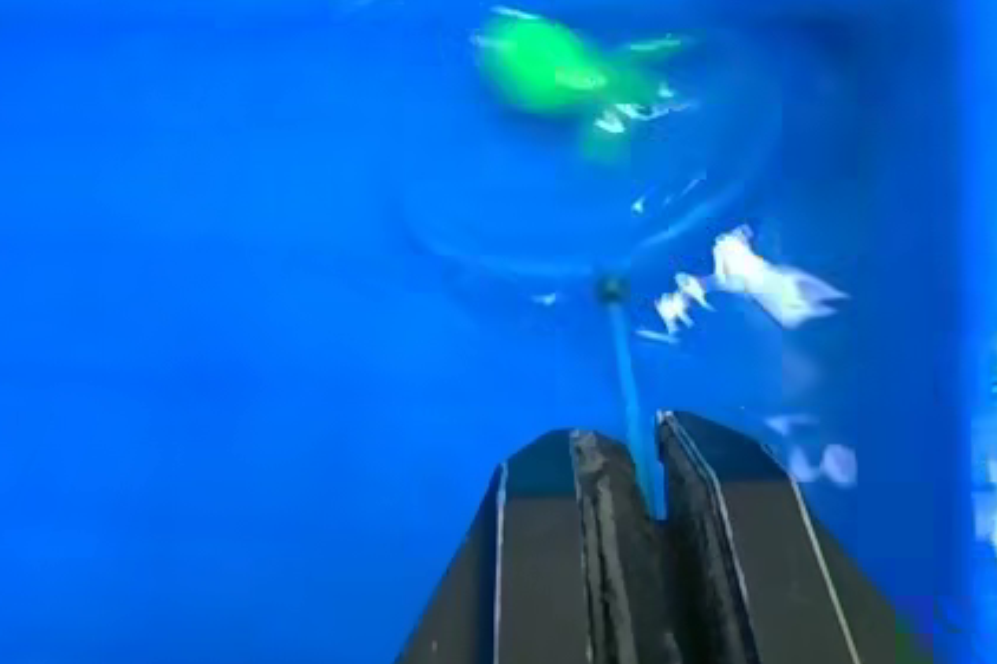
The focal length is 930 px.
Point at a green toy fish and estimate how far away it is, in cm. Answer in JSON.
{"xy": [542, 67], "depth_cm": 18.1}
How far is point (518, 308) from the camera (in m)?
0.167
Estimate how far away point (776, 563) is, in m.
0.065
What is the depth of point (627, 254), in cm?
16.3
